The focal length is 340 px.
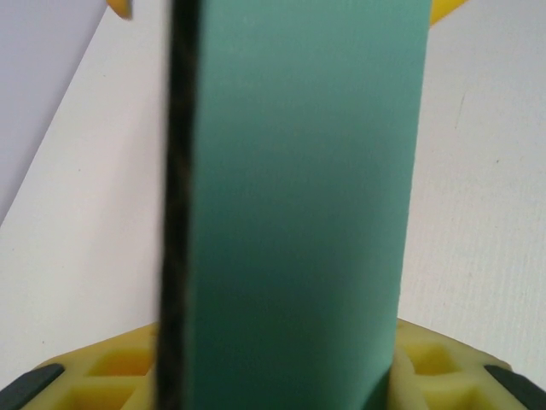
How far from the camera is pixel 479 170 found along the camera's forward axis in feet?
0.74

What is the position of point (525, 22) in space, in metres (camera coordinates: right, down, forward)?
(0.186, -0.132, 0.241)

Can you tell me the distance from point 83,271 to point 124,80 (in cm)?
23.7

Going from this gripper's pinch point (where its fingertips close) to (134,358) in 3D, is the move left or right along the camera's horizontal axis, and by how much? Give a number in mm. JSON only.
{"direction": "left", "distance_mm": 30}

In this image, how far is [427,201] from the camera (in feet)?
0.76

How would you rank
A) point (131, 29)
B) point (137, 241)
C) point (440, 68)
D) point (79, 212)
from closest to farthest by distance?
point (440, 68) → point (137, 241) → point (79, 212) → point (131, 29)

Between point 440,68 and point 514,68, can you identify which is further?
point 440,68

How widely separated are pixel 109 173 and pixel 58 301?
0.14m

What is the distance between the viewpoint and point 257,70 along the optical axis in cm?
5.3

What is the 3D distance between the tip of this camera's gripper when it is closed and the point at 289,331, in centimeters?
3.9

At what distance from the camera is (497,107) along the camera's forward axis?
0.760 ft

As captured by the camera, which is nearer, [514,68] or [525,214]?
[525,214]

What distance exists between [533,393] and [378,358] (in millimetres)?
24

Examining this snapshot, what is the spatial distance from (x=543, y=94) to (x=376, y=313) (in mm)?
249

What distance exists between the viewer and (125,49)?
439mm

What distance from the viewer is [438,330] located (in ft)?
0.68

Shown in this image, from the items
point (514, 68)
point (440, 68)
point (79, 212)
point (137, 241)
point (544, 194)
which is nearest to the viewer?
point (544, 194)

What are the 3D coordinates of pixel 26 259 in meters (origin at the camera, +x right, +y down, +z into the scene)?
(-0.289, 0.064, 0.393)

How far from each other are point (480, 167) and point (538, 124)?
0.04 m

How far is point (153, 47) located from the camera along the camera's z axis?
0.42m

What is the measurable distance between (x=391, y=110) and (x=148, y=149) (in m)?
0.34

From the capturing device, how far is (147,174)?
35.2 centimetres

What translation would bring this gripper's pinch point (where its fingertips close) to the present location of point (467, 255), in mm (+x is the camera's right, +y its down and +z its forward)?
(125, -2, 119)

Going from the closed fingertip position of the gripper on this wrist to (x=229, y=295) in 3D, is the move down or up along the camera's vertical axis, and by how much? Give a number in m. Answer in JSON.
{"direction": "up", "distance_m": 0.020}

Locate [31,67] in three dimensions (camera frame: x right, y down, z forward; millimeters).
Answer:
(-309, -177, 428)

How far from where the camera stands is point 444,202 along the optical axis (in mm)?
228

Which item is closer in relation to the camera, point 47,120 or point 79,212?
point 79,212
